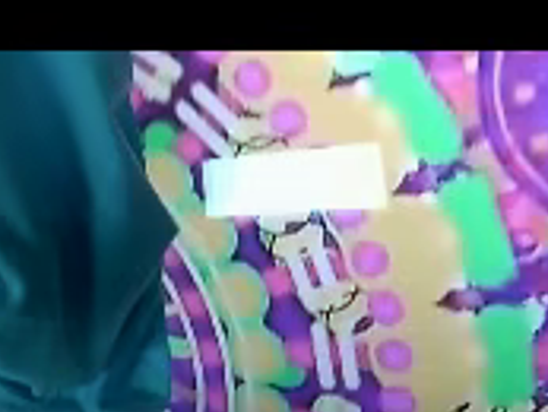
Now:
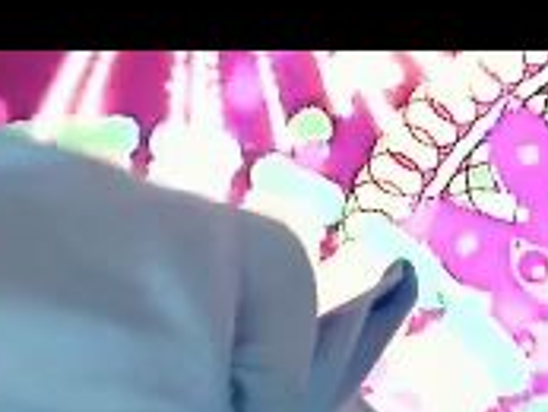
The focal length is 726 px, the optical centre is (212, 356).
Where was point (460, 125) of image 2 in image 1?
out of view
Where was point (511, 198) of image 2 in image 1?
out of view
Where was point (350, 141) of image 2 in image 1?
out of view
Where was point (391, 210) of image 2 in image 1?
out of view
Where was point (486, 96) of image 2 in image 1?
out of view
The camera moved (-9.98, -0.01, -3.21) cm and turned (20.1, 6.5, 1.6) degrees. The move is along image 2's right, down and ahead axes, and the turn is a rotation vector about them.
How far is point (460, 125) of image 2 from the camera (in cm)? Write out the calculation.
In image 1: out of view, so can't triangulate
Estimated depth: about 37.8 cm
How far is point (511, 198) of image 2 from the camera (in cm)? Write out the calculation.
In image 1: out of view, so can't triangulate
Estimated depth: about 37.1 cm
